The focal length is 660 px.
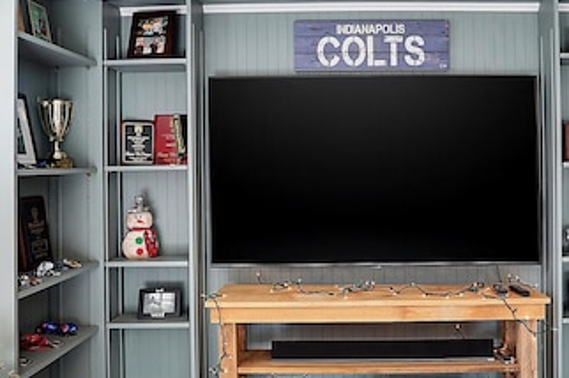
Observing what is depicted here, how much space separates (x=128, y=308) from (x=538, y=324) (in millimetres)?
2216

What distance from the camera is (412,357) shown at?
3.10m

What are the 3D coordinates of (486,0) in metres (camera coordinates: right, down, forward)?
(1.10, -1.02, 3.47)

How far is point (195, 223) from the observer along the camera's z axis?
11.5 ft

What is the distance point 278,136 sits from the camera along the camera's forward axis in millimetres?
3423

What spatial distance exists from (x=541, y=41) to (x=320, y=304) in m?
1.87

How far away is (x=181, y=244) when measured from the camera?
3.73m

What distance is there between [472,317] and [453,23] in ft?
5.30

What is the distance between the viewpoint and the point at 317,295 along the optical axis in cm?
325

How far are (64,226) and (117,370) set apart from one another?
83 cm

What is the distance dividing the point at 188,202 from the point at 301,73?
934mm

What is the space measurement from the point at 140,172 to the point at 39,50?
0.90m

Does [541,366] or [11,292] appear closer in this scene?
[11,292]

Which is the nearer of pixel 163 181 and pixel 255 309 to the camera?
pixel 255 309

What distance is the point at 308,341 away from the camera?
127 inches

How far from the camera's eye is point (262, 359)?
3313mm

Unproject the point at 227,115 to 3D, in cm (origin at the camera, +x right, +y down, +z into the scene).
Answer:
(-29, -38, 346)

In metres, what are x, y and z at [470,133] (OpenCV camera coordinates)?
(0.96, -0.29, 3.30)

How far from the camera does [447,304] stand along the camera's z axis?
305 cm

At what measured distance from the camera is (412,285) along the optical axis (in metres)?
3.44

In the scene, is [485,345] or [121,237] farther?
[121,237]
